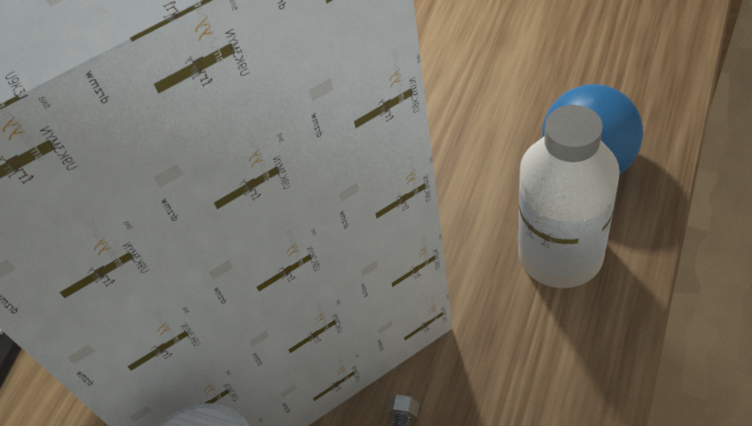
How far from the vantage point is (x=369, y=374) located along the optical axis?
48.5 centimetres

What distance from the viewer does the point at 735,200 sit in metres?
1.31

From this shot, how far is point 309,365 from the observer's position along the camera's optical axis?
0.43 meters

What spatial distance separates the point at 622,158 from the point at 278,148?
0.29m

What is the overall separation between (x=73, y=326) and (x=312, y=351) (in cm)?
14.8

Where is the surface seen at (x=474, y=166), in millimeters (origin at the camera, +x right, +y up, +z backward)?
(72, 34, -582)

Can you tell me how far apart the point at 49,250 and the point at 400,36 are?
0.15 meters

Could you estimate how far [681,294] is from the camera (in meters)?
1.22

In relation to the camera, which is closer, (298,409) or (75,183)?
(75,183)

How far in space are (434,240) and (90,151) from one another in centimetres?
20.7

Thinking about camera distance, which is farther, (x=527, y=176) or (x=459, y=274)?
(x=459, y=274)

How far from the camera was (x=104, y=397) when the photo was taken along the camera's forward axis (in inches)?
13.73

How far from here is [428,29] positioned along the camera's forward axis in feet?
2.21

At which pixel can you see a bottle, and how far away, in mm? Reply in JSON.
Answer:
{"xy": [567, 199], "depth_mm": 442}

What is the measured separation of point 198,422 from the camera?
1.151ft

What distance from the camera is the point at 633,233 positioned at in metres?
0.53

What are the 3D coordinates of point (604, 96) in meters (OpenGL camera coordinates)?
(0.148, 0.076, -0.517)

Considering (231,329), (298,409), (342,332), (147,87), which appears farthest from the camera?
(298,409)
